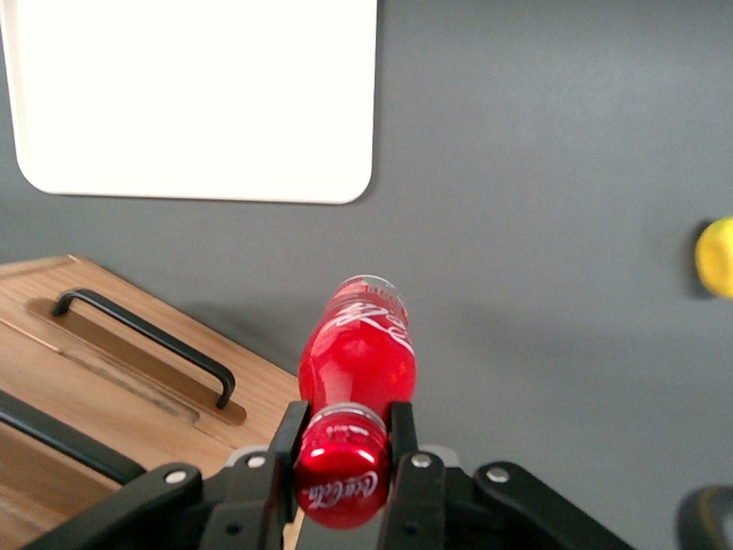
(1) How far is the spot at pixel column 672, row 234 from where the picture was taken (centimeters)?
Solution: 48.2 centimetres
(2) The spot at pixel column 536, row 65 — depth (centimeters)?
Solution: 45.5 centimetres
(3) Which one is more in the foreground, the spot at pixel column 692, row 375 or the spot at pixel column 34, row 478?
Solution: the spot at pixel column 34, row 478
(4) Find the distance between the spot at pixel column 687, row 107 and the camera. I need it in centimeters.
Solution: 45.9 centimetres
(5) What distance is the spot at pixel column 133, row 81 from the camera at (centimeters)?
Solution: 46.4 centimetres
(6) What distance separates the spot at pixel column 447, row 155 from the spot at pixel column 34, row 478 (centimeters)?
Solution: 43.0 centimetres
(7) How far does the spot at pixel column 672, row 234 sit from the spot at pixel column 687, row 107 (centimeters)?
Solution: 13.4 centimetres
